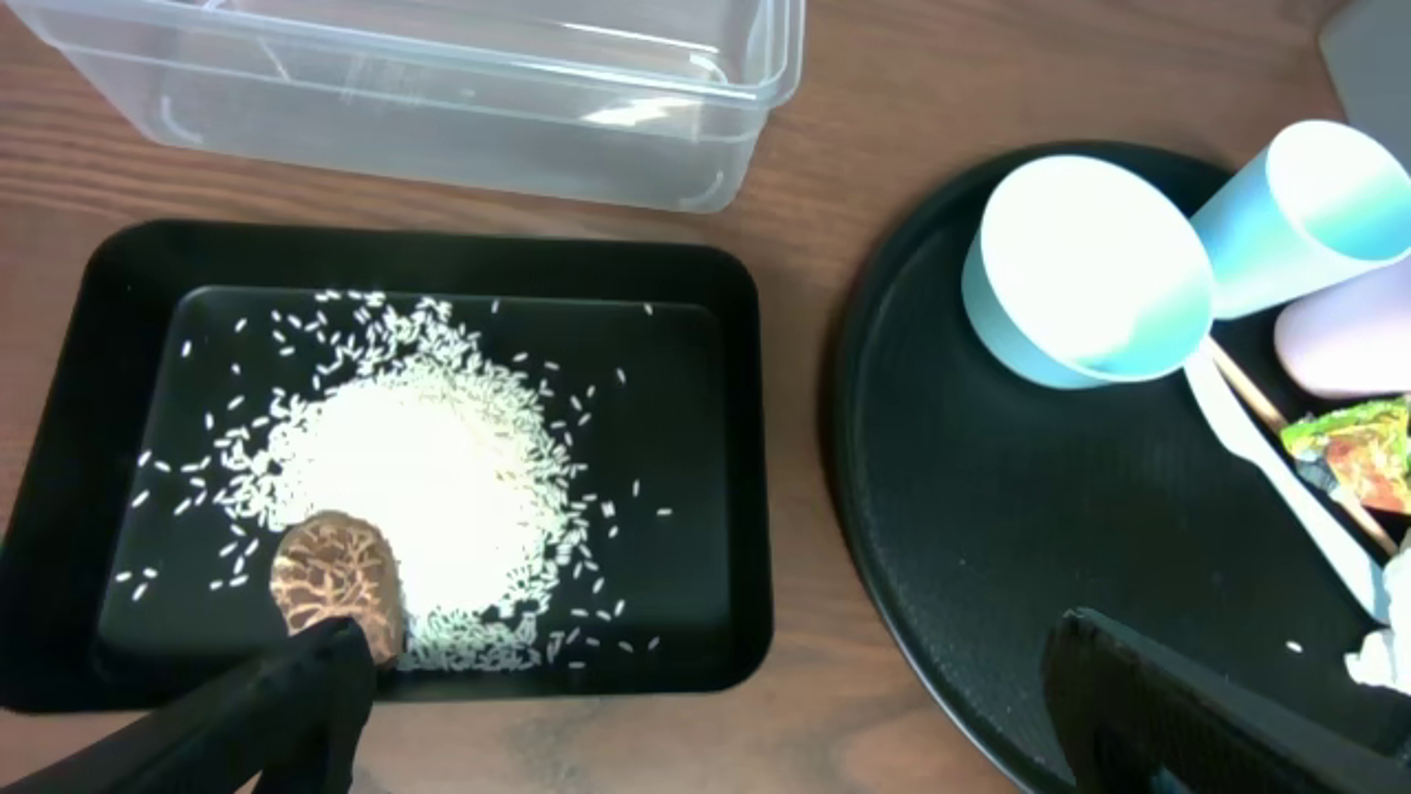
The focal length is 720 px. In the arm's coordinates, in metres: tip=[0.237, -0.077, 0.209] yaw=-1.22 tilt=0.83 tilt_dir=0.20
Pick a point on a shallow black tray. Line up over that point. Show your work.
Shallow black tray: pixel (184, 276)
Where the gripper would land: (623, 660)
Offset right in the picture ~ -0.200 m
Offset up in the picture ~ 0.156 m
Picture right, in the arm's axes = (cos(yaw), sin(yaw)) = (cos(-1.22), sin(-1.22)) = (0.344, -0.939)
Picture up, in the arm's axes = (-sin(yaw), cos(yaw)) = (0.939, 0.344)
Move = offset right * picture right + offset up * picture up = -0.200 * (0.344, -0.939) + 0.156 * (0.939, 0.344) = (0.078, 0.241) m
New position = tip + move = (0.237, -0.077) + (0.078, 0.241) = (0.315, 0.164) m
Distance to move = sqrt(0.078**2 + 0.241**2) = 0.253 m
Lined up already (within 0.02 m)? 0.253 >= 0.02, so no
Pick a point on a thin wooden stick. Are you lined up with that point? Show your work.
Thin wooden stick: pixel (1237, 378)
Where the gripper would land: (623, 660)
Offset right in the picture ~ 0.315 m
Offset up in the picture ~ 0.140 m
Picture right, in the arm's axes = (cos(yaw), sin(yaw)) = (cos(-1.22), sin(-1.22)) = (0.344, -0.939)
Picture up, in the arm's axes = (-sin(yaw), cos(yaw)) = (0.939, 0.344)
Move = offset right * picture right + offset up * picture up = 0.315 * (0.344, -0.939) + 0.140 * (0.939, 0.344) = (0.240, -0.248) m
New position = tip + move = (0.237, -0.077) + (0.240, -0.248) = (0.477, -0.325) m
Distance to move = sqrt(0.240**2 + (-0.248)**2) = 0.345 m
Lined up (within 0.02 m)? 0.345 >= 0.02, so no
